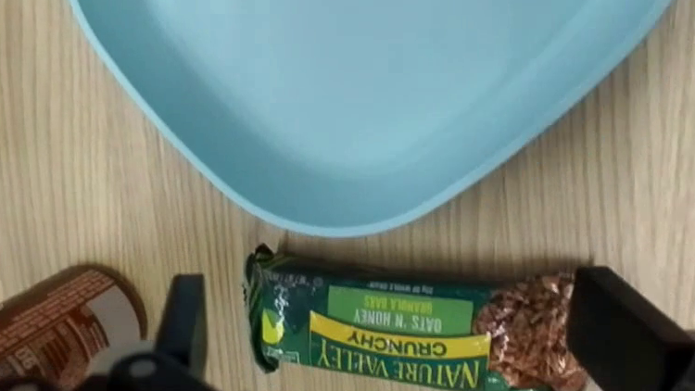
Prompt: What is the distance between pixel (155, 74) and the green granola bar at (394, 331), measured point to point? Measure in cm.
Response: 13.4 centimetres

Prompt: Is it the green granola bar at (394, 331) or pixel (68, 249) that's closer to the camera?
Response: The green granola bar at (394, 331)

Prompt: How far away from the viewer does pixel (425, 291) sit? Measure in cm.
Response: 25.0 centimetres

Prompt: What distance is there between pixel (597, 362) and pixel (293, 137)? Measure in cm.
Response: 15.0 centimetres

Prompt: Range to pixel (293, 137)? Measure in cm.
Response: 26.7 centimetres

